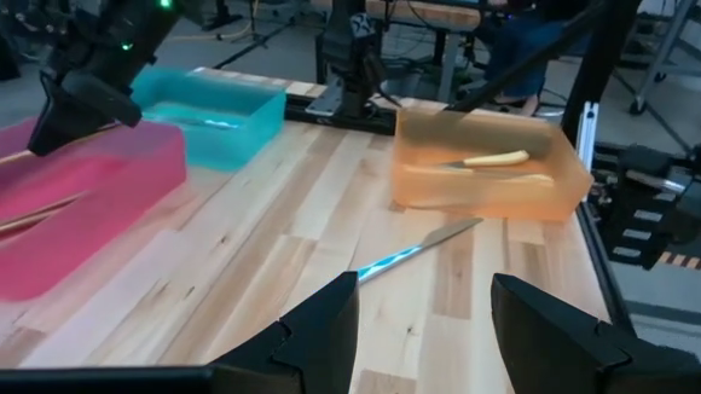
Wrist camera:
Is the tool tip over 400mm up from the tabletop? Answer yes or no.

No.

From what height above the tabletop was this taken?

301mm.

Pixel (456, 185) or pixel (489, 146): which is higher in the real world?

Pixel (456, 185).

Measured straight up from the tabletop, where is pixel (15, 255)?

52mm.

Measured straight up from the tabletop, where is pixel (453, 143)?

20mm.

